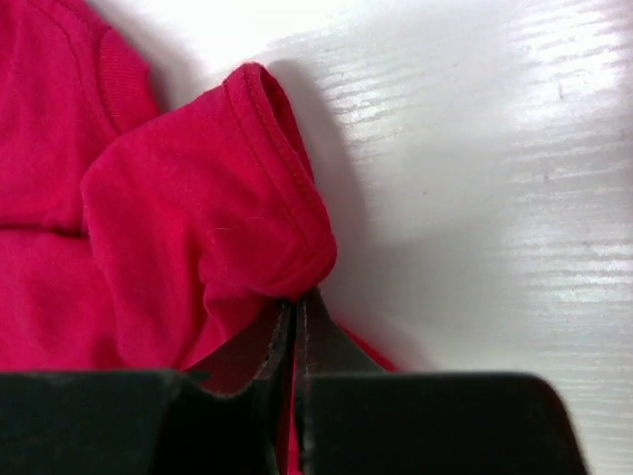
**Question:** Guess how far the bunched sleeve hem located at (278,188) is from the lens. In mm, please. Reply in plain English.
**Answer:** The bunched sleeve hem located at (278,188) appears at a camera distance of 127 mm.

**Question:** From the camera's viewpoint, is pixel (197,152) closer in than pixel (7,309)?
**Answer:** Yes.

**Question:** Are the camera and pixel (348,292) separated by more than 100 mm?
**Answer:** Yes.

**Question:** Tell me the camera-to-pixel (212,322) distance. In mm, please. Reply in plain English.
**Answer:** Looking through the camera, pixel (212,322) is about 150 mm away.

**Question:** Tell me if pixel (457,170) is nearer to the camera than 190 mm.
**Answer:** Yes.

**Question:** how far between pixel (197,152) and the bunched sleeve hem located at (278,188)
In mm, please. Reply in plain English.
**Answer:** In the real scene, pixel (197,152) and the bunched sleeve hem located at (278,188) are separated by 29 mm, point to point.

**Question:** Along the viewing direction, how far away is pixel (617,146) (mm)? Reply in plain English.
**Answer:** From the lens, pixel (617,146) is about 116 mm away.

